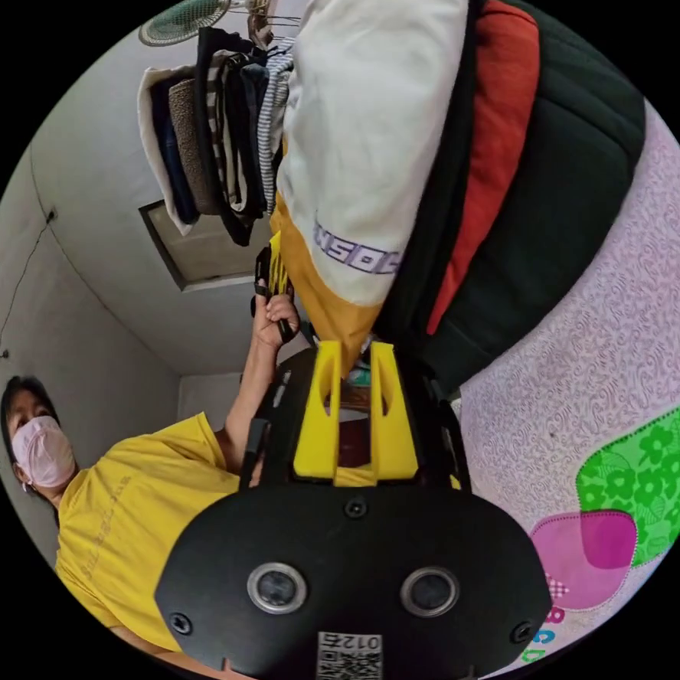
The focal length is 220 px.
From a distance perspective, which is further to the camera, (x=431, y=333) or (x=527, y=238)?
(x=431, y=333)

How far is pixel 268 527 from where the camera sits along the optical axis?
39 millimetres

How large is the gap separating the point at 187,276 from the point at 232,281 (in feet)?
1.438

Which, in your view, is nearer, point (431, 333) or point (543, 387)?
point (543, 387)

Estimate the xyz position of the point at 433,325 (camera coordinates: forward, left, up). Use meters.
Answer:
(0.188, -0.087, 0.014)

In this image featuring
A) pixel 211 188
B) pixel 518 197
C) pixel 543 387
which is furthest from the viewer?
pixel 211 188

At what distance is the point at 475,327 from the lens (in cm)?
15.9

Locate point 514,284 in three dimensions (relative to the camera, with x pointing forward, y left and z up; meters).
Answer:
(0.118, -0.122, 0.040)

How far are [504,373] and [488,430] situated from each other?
0.195 ft

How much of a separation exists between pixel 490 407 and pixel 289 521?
207mm

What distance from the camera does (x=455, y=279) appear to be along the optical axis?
150 mm

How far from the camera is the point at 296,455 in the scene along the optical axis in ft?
0.207

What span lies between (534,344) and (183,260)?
83.91 inches

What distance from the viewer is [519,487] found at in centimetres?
12.2

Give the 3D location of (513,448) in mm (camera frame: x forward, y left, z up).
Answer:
(135, -149, -94)

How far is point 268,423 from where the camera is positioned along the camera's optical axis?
7.3 cm

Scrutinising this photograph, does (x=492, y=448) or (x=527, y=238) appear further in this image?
(x=492, y=448)

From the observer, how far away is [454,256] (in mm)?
139

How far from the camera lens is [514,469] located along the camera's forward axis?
0.432 feet

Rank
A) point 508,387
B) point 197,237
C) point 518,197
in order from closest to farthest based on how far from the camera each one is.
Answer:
point 518,197, point 508,387, point 197,237

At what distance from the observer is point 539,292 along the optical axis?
0.346 ft

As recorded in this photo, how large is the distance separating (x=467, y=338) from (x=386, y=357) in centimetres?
11.2

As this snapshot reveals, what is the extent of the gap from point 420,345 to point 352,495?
19.0 centimetres
